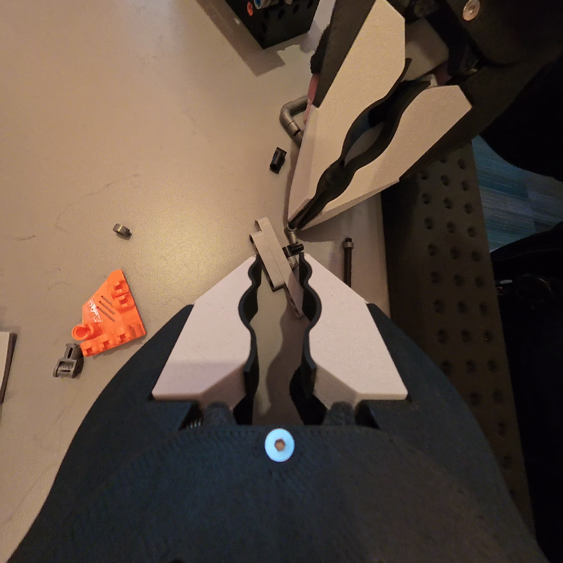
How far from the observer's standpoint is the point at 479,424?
0.547 feet

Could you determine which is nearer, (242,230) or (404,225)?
(242,230)

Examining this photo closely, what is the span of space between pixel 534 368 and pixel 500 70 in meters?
0.265

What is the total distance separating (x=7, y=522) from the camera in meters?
0.102

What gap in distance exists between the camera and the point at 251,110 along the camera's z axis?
0.177 meters

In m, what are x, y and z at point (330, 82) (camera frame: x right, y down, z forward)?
(0.022, -0.090, 0.107)

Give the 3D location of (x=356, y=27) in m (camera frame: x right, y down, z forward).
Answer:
(0.030, -0.103, 0.096)

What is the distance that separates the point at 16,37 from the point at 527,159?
1.341 ft

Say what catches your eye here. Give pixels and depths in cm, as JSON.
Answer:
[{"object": "black axle", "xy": [347, 262], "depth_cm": 17.5}, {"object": "grey bush", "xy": [122, 230], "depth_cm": 13.0}, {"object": "short black pin", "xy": [293, 249], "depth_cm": 16.0}, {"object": "orange wedge panel", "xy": [108, 317], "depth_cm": 12.5}, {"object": "dark perforated board", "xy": [451, 274], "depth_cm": 18.4}, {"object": "beige table", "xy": [152, 122], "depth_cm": 15.3}]

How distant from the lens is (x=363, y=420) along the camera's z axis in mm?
62

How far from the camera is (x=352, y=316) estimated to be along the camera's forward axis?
88 millimetres

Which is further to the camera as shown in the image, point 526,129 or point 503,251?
point 503,251

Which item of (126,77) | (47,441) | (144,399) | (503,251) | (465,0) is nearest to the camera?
(144,399)

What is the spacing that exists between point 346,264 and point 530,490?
0.993ft

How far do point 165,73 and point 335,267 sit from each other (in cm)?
17.8

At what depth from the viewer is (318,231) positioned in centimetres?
17.7

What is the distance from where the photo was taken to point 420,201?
0.616ft

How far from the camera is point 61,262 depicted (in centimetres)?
12.5
